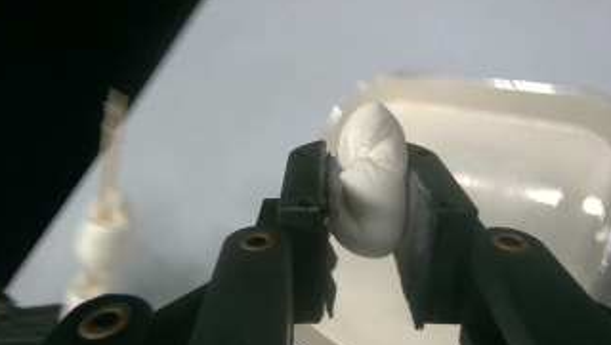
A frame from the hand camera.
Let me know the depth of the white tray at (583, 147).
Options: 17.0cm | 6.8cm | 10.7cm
17.0cm
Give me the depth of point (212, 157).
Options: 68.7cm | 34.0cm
34.0cm
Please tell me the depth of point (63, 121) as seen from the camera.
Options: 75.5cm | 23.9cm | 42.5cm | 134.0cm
75.5cm
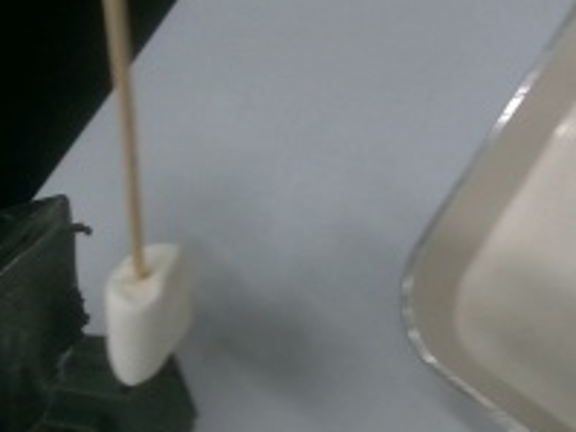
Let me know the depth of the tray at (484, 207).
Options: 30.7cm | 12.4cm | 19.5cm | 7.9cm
19.5cm
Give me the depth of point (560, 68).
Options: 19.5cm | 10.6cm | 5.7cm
19.5cm
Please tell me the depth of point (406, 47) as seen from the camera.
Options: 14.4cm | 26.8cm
26.8cm
